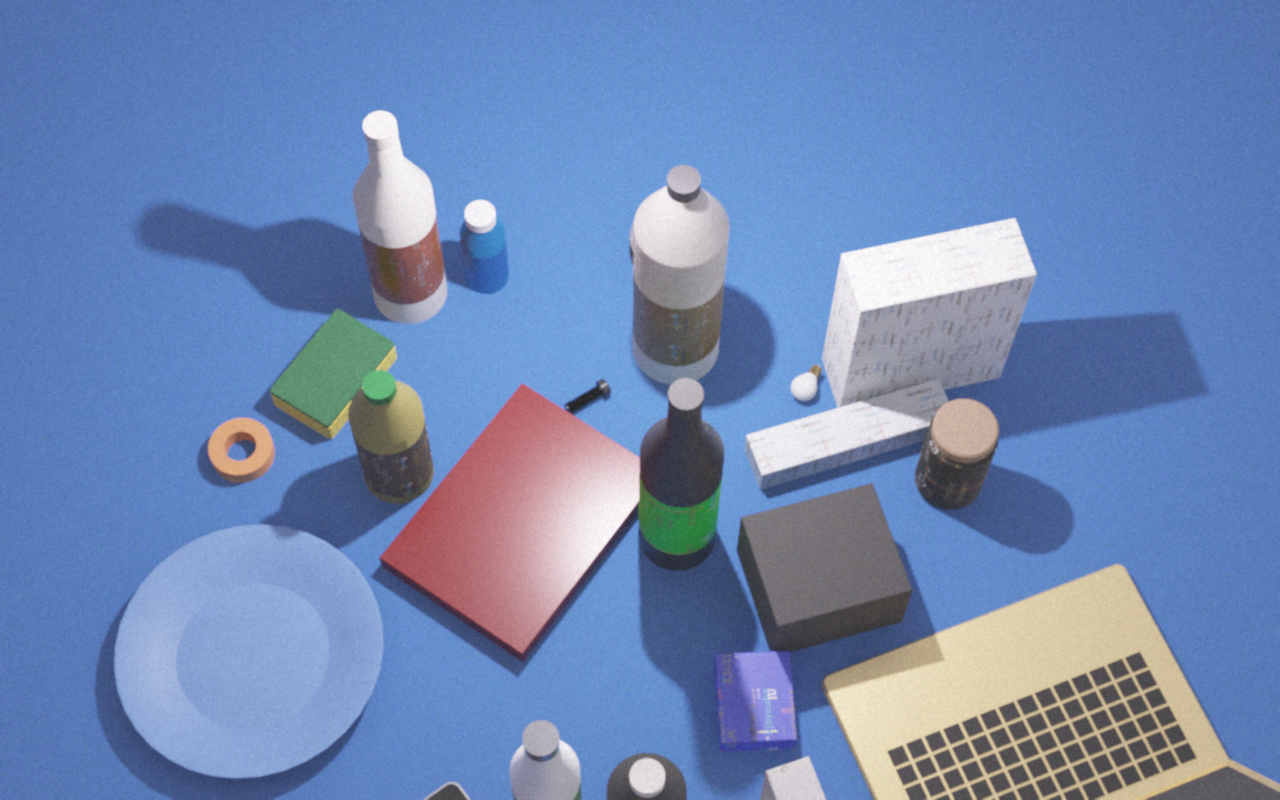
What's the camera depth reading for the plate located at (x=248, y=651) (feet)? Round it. 6 feet
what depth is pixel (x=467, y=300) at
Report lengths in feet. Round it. 7 feet
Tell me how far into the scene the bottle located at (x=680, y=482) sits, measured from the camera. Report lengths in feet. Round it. 6 feet
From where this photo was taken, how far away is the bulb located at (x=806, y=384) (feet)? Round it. 7 feet
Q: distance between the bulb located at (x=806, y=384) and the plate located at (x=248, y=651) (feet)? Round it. 2 feet
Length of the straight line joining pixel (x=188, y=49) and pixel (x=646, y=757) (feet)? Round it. 3 feet
